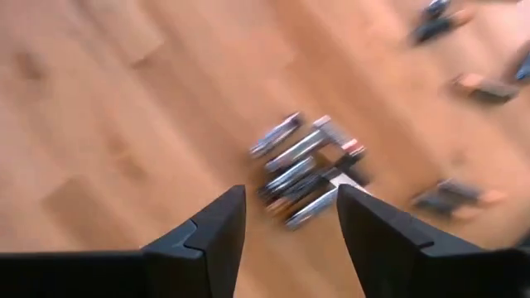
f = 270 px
**Question:** side-to-side offset of the copper-topped battery at (490, 90) from fingertips
**Answer:** right 198 mm

**Question:** my fingertips and the silvery-grey battery at (286, 128): how far apart?
**Answer:** 141 mm

**Question:** on the wrist cam picture how far up or down is the copper-topped battery at (490, 90) from where the fingers aim
**Answer:** up 20 mm

**Question:** Looking at this photo, what's the depth of the copper-topped battery at (490, 90)?
**Answer:** 252 mm

